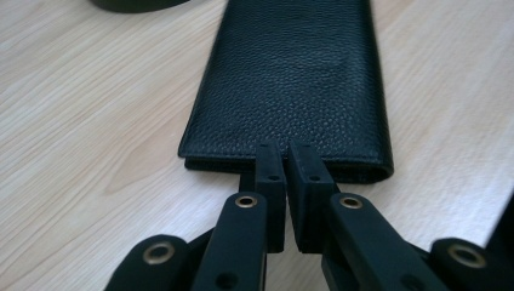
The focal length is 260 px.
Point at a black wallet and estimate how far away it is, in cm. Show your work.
Position in the image: (291, 86)
Endpoints: (199, 91), (382, 91)
Size in the image = 382 - 199 = 183 px
Real size ≈ 9.4 cm
Distance = focal length · real size / size in the image = 260 · 9.4 / 183 = 13.4 cm
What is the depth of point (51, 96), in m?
0.174
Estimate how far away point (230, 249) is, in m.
0.054
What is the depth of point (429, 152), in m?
0.123
